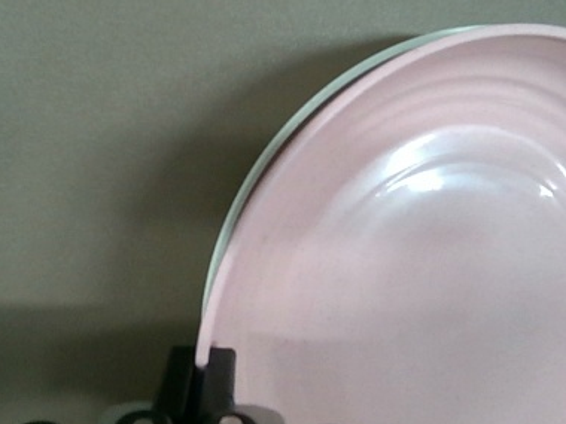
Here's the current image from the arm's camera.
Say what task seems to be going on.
The gripper seems to be grasping or handling a plate by its edge.
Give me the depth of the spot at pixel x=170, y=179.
roughly 187 mm
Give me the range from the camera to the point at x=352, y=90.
roughly 161 mm
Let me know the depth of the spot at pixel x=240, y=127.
roughly 191 mm
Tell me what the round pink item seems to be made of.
It looks like glazed ceramic or smooth, glossy plastic.
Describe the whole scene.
A glossy pale pink plate fills much of the right side of the view, with a pale greenish rim showing just behind its edge. Black gripper parts are at the bottom left, touching or close to the edge of the plate. The background is a plain grey-beige surface with soft dark shadows.
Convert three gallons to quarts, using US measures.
12 quarts
